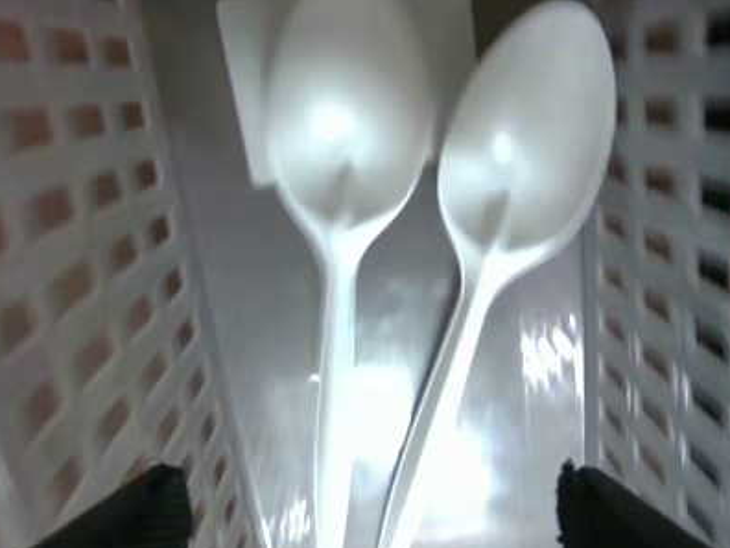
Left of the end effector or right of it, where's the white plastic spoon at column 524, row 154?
Right
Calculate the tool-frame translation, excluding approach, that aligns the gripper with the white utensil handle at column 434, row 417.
Right by 2.1 cm, down by 4.2 cm
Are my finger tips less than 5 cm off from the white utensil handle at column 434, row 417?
No
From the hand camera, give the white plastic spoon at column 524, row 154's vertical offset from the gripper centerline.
Up by 3.9 cm
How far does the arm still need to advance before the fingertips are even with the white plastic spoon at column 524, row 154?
6.6 cm
